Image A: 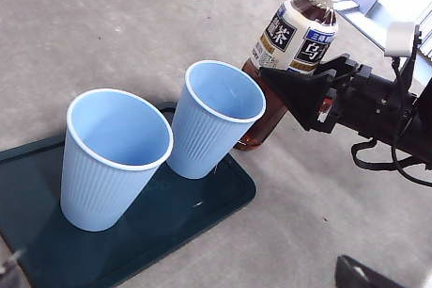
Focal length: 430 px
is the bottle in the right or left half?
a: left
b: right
b
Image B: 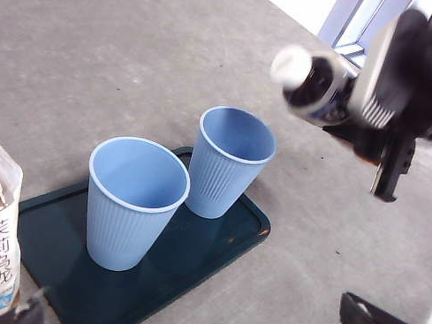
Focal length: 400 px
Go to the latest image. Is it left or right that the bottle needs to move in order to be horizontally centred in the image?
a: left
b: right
a
